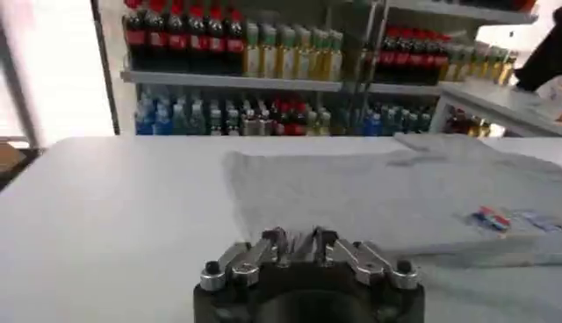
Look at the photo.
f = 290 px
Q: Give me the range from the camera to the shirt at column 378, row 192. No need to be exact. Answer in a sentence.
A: From where the picture was taken, the shirt at column 378, row 192 is about 39cm away.
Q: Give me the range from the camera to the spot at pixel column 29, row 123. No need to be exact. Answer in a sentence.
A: From where the picture was taken, the spot at pixel column 29, row 123 is about 160cm away.
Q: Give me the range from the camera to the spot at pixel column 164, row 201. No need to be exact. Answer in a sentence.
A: From where the picture was taken, the spot at pixel column 164, row 201 is about 33cm away.
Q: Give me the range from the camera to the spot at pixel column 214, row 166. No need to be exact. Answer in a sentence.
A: From where the picture was taken, the spot at pixel column 214, row 166 is about 41cm away.
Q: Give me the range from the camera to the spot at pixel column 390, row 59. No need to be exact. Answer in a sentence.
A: From where the picture was taken, the spot at pixel column 390, row 59 is about 130cm away.
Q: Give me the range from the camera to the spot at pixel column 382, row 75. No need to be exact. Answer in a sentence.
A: From where the picture was taken, the spot at pixel column 382, row 75 is about 136cm away.
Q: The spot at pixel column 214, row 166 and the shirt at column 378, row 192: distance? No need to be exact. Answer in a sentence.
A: Measured in 3D, the distance from the spot at pixel column 214, row 166 to the shirt at column 378, row 192 is 23cm.
